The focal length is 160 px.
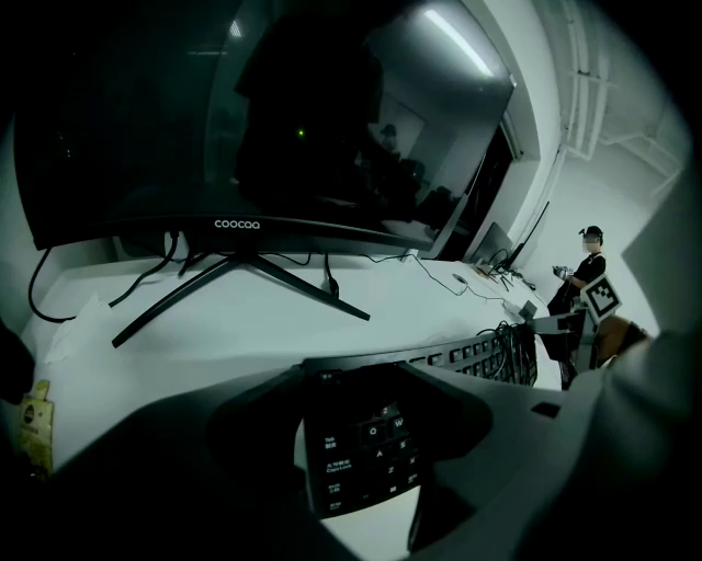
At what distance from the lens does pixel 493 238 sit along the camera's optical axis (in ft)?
2.354

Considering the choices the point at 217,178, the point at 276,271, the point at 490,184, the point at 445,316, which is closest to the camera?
the point at 217,178

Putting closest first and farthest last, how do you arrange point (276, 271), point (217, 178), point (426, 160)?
point (217, 178) < point (426, 160) < point (276, 271)

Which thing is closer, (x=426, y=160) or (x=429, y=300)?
(x=426, y=160)

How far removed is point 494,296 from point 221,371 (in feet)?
2.644

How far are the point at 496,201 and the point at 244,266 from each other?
72.33 inches

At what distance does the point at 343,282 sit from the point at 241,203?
210mm

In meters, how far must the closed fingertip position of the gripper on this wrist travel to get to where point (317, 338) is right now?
0.099

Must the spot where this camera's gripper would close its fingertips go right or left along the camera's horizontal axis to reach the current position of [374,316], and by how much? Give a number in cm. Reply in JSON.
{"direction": "right", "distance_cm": 3.0}

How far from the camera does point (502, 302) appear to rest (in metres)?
0.516

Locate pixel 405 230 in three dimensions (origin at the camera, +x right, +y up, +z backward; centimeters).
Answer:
(8.3, 7.9, -23.9)

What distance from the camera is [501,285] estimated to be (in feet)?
2.386

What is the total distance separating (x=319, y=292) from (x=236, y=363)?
0.139m

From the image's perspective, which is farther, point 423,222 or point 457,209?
point 457,209

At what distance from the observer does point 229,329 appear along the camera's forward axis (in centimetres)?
16.2

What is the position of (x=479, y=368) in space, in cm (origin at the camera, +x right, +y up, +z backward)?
(12.4, -8.3, -12.4)

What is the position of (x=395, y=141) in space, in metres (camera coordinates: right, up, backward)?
(0.047, 0.148, -0.140)

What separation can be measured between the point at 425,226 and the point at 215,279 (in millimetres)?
336

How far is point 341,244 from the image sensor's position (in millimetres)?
356

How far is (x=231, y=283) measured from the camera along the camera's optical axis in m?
0.215

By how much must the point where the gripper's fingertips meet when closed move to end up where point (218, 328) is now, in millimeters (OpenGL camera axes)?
(-159, 1, -47)

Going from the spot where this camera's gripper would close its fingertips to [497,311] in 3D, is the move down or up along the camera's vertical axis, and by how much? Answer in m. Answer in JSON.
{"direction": "down", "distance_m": 0.043}

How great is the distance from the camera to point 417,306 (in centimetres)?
31.7

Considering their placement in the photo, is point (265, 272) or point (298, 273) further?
point (298, 273)

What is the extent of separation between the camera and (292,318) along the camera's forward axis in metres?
0.206

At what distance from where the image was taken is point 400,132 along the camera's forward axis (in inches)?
5.25

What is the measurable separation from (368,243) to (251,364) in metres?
0.330
